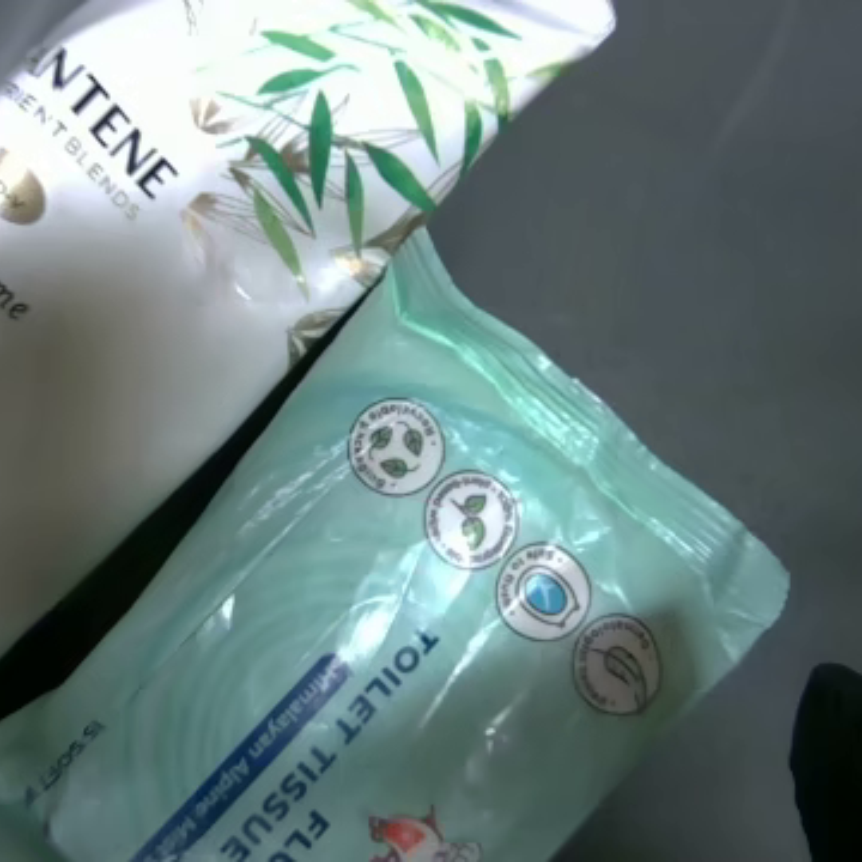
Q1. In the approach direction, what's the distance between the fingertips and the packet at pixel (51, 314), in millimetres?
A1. 28 millimetres.

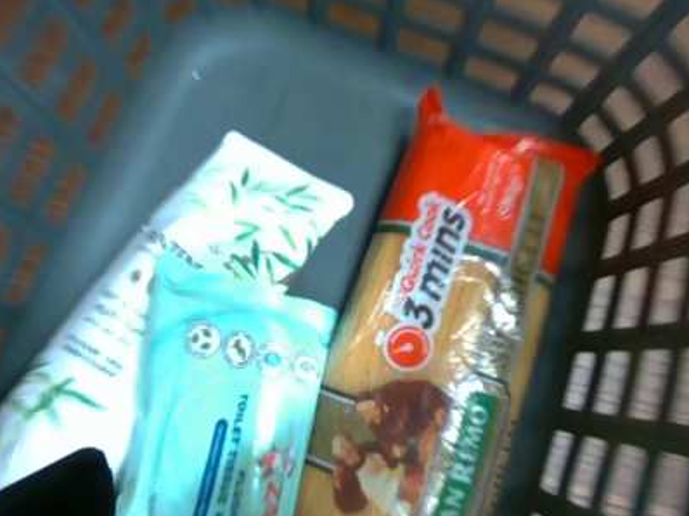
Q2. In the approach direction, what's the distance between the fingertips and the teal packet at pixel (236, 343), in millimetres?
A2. 121 millimetres.

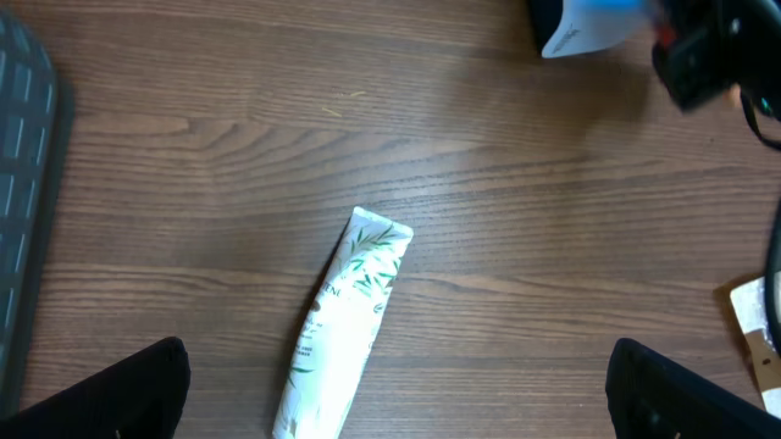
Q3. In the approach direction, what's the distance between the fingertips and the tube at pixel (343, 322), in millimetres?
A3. 159 millimetres.

